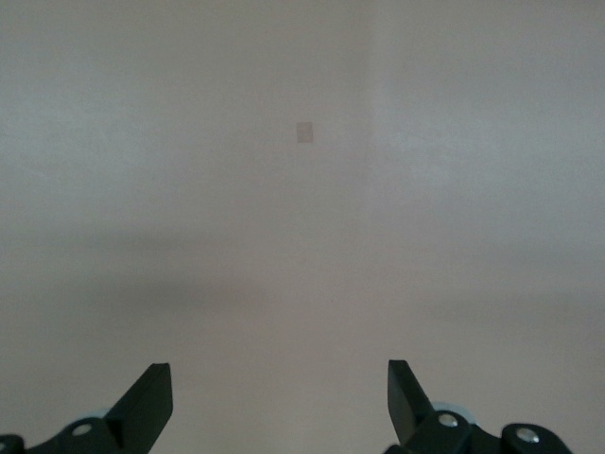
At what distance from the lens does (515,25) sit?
0.516m

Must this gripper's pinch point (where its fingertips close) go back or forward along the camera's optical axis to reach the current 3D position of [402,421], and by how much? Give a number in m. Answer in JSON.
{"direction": "back", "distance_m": 0.035}

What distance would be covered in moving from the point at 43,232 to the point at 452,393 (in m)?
0.686

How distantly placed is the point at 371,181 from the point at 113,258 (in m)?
0.402

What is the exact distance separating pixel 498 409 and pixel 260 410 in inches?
15.60

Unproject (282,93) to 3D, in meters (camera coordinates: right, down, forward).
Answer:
(-0.033, -0.196, 0.519)

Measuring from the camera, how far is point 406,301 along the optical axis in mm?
574

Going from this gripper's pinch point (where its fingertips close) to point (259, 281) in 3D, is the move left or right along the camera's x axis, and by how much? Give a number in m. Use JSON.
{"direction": "left", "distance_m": 0.060}

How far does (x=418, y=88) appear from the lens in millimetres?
525

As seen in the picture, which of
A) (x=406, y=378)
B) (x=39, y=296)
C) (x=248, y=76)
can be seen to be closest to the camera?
(x=406, y=378)

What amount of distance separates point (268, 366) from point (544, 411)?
1.534 ft

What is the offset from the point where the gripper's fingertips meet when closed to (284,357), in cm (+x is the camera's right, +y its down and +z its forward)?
(-2.4, 13.7, 41.6)

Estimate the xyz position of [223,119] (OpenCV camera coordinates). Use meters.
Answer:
(-0.117, -0.159, 0.522)

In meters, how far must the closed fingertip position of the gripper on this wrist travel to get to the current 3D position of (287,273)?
0.396

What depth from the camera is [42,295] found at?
55.0 centimetres

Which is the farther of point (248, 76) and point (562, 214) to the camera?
point (562, 214)

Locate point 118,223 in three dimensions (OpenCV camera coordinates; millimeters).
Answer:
(-276, -11, 539)

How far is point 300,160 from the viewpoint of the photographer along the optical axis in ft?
1.754

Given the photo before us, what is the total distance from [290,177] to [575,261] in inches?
18.34

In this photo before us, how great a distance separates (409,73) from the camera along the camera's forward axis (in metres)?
0.521

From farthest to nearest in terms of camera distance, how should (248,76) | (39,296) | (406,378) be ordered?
(39,296), (248,76), (406,378)

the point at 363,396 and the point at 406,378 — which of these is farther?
the point at 363,396

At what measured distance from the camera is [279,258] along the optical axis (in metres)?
0.556

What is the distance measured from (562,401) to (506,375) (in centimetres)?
11.1

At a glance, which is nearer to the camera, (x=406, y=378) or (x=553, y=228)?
(x=406, y=378)

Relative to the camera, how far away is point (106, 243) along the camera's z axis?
0.542 m

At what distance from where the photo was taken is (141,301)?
55.7 centimetres
